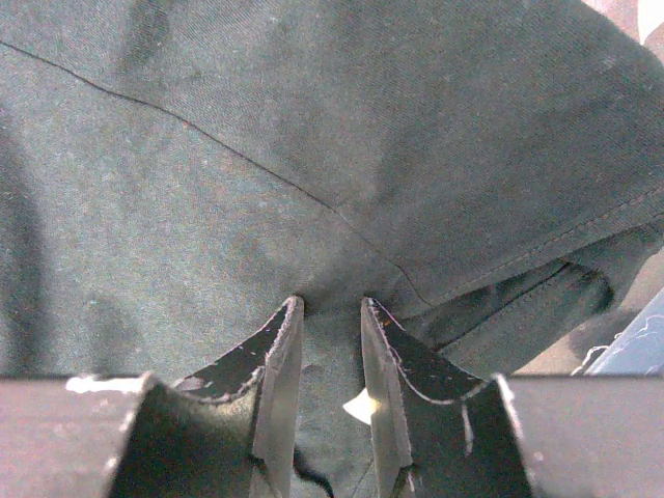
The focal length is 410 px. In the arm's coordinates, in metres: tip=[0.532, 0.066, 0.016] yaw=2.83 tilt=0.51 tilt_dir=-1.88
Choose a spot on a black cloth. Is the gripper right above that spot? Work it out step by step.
Black cloth: at (448, 160)
Where the gripper would land: (331, 303)
Offset right in the picture ≈ 0.039 m
Offset up in the picture ≈ 0.052 m
Picture right, in the arm's axes = (cos(yaw), sin(yaw)) = (cos(2.83), sin(2.83)) = (-0.952, 0.307)
Picture up, in the arm's axes = (-sin(yaw), cos(yaw)) = (-0.307, -0.952)
Move = offset right × picture right + offset up × picture up = 0.039 × (-0.952, 0.307) + 0.052 × (-0.307, -0.952) = (-0.053, -0.038) m
New position = tip + move = (0.532, 0.066) + (-0.053, -0.038) = (0.479, 0.028) m
Length of the move = √((-0.053)² + (-0.038)²) = 0.065 m
Lined up (within 0.02 m)? 0.065 ≥ 0.02, so no
